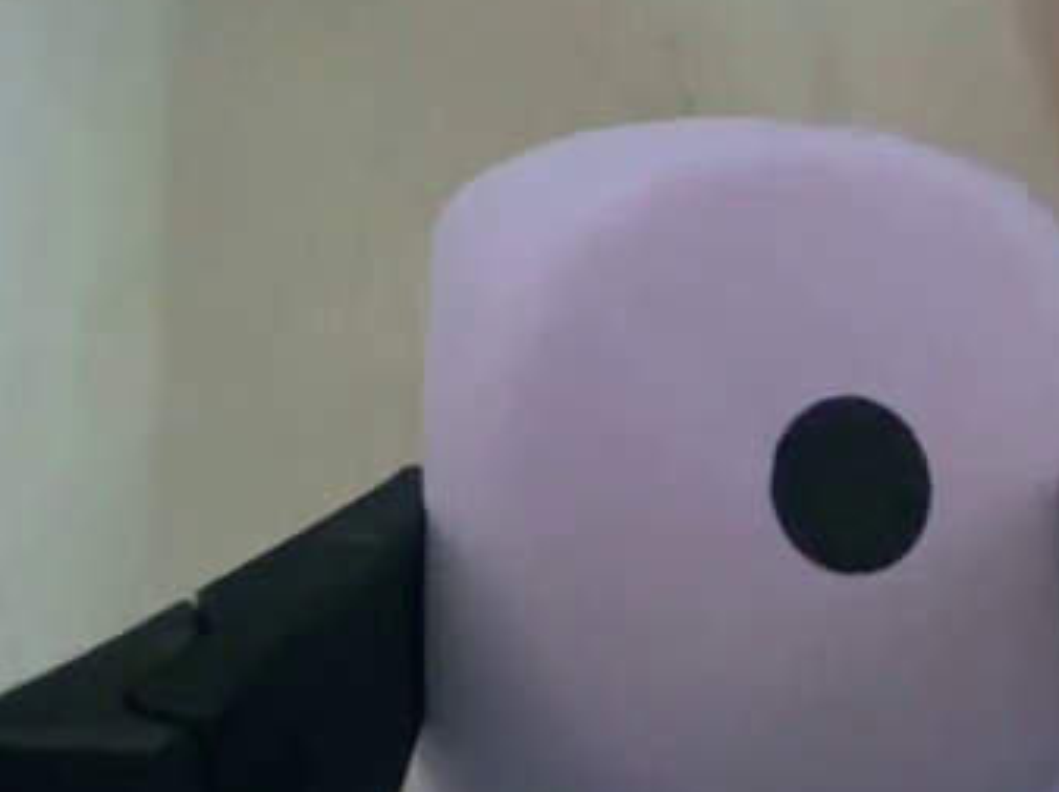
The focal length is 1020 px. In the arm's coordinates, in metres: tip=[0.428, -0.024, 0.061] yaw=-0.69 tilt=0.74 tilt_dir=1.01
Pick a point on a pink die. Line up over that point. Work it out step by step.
Pink die: pixel (777, 363)
Going straight down, the gripper lands at: (770, 511)
Offset right in the image ≈ 0.000 m
Offset up in the image ≈ 0.011 m
Image right, in the arm's axes = (cos(yaw), sin(yaw)) = (cos(-0.69), sin(-0.69)) = (0.771, -0.637)
Image up, in the arm's axes = (-sin(yaw), cos(yaw)) = (0.637, 0.771)
Move = offset right * image right + offset up * image up = 0.000 * (0.771, -0.637) + 0.011 * (0.637, 0.771) = (0.007, 0.008) m
New position = tip + move = (0.428, -0.024) + (0.007, 0.008) = (0.435, -0.016) m
Distance to move = sqrt(0.007^2 + 0.008^2) = 0.011 m
Lined up to begin with (within 0.02 m)? 0.011 < 0.02, so yes
